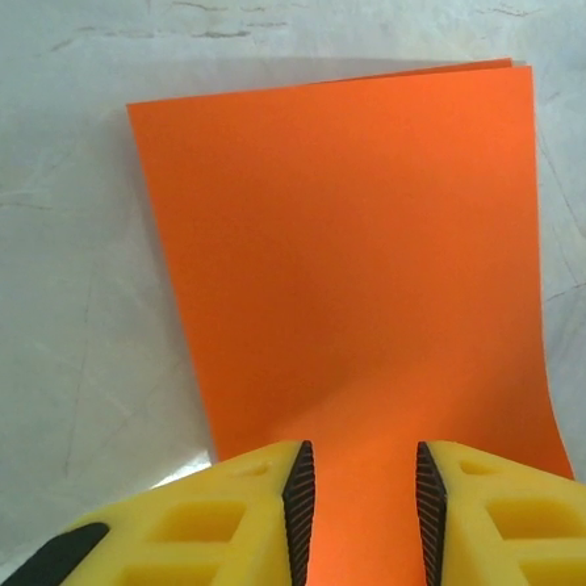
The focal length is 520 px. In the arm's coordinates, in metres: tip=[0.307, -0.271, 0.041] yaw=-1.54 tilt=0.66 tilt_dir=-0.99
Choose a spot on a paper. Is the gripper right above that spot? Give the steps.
Paper: pixel (343, 246)
Going straight down, the gripper lands at: (315, 430)
Offset right in the image: about 0.006 m
Offset up in the image: about 0.039 m
Image right, in the arm's axes = (cos(yaw), sin(yaw)) = (cos(-1.54), sin(-1.54)) = (0.031, -1.000)
Image up, in the arm's axes = (-sin(yaw), cos(yaw)) = (1.000, 0.031)
Move = offset right * image right + offset up * image up = 0.006 * (0.031, -1.000) + 0.039 * (1.000, 0.031) = (0.039, -0.005) m
New position = tip + move = (0.307, -0.271) + (0.039, -0.005) = (0.346, -0.276) m
Length of the move = sqrt(0.039^2 + (-0.005)^2) = 0.039 m
Lined up (within 0.02 m)? 0.039 >= 0.02, so no
